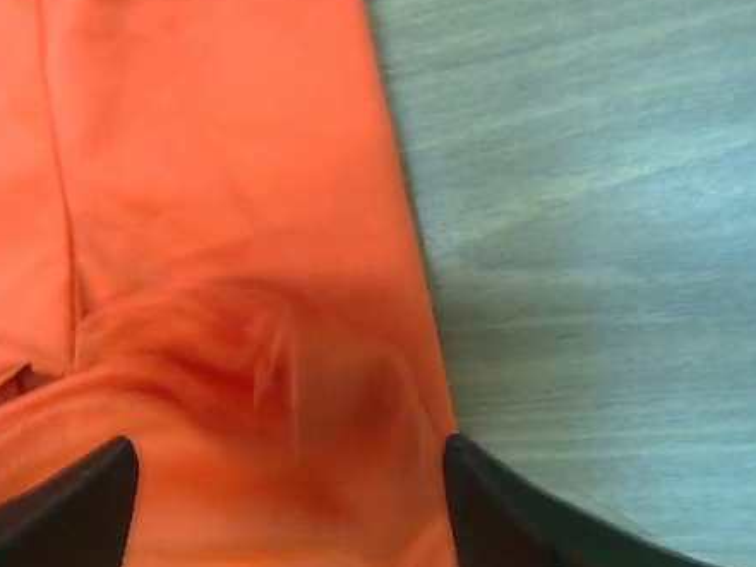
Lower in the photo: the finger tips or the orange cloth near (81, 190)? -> the finger tips
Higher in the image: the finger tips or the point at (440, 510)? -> the finger tips
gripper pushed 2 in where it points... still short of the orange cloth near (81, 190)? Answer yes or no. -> yes
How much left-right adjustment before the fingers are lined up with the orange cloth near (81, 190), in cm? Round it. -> 6 cm left
